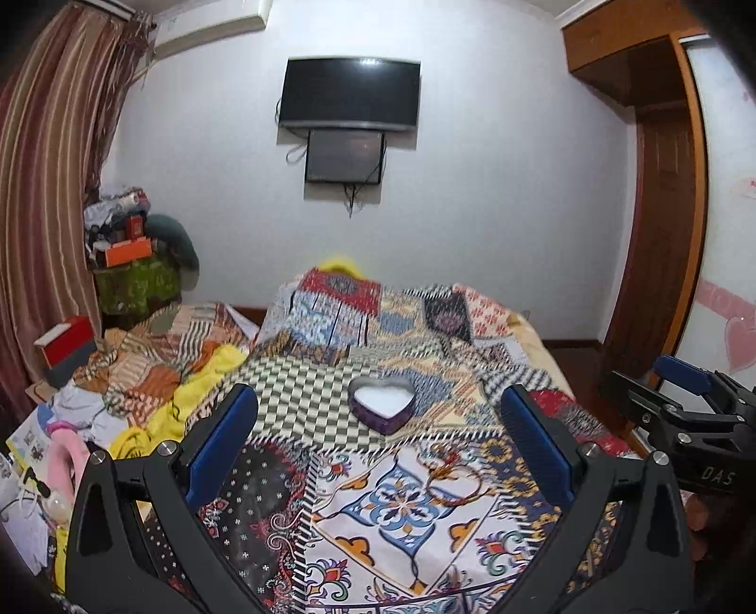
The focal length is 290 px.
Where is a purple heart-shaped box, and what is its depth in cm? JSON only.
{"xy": [373, 421], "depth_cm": 36.9}
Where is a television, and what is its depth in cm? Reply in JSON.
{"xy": [326, 92], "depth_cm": 121.2}
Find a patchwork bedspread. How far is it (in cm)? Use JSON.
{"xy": [329, 515], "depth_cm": 22.9}
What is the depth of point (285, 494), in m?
0.247
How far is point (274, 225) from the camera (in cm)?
152.2
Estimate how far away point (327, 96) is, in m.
1.219
